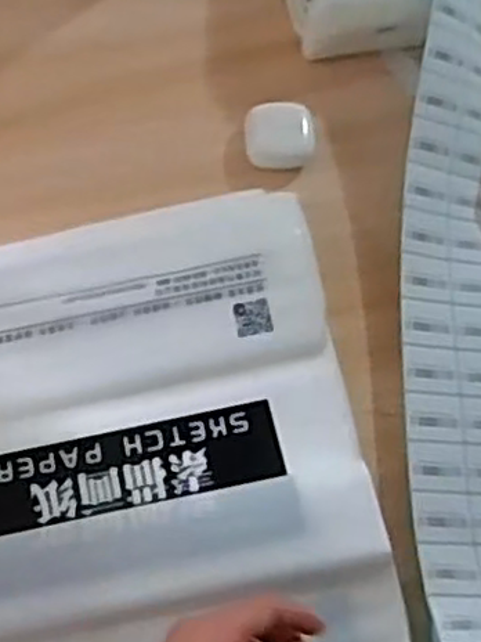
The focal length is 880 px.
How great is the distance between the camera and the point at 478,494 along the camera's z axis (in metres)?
0.576

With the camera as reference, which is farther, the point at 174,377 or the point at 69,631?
the point at 174,377

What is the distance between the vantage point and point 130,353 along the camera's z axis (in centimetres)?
57.1

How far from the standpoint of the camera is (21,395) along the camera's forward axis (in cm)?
55.9

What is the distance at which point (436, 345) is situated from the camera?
1.979ft

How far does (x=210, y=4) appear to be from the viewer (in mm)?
680

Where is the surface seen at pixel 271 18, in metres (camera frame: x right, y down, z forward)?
(0.023, -0.231, 0.676)

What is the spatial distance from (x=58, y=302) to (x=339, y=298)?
19.6 centimetres

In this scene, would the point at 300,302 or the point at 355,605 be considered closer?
the point at 355,605

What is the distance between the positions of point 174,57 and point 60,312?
226 mm

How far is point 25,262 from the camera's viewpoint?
59.1 centimetres

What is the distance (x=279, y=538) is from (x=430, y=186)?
0.268m

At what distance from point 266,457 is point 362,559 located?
0.084m

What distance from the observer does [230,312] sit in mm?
582

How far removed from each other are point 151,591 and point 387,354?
219mm

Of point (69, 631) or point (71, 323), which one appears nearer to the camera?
point (69, 631)

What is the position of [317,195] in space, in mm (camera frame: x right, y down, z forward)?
(55, -90, 642)

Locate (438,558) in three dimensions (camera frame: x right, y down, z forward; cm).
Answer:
(12.0, 14.5, 55.3)

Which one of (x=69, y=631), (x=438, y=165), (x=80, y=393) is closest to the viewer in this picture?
(x=69, y=631)

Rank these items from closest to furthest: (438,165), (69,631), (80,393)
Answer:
(69,631), (80,393), (438,165)

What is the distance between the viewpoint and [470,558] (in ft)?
1.844

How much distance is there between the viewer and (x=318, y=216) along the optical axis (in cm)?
63.9

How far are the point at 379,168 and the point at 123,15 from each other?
23.3 centimetres
